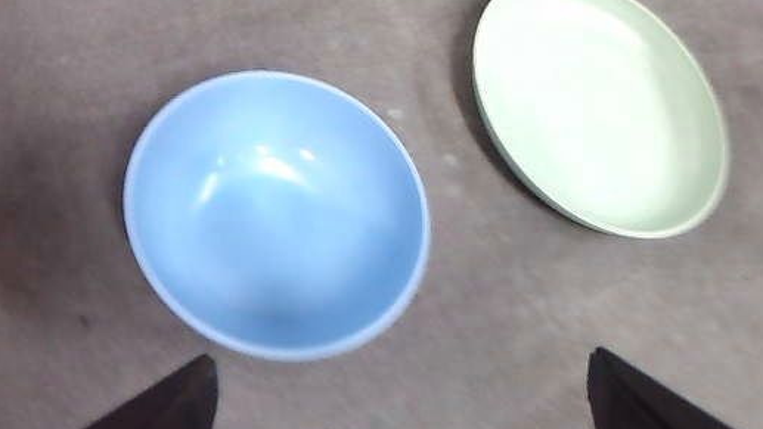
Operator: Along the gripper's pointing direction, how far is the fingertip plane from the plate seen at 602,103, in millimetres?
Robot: 368 mm
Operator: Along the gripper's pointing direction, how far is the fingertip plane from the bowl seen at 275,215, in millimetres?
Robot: 217 mm
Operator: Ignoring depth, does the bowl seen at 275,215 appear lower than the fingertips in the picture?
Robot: No
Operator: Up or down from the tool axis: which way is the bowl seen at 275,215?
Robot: Down
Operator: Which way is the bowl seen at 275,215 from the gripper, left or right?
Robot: Left
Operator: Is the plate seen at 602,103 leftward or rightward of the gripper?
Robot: Right
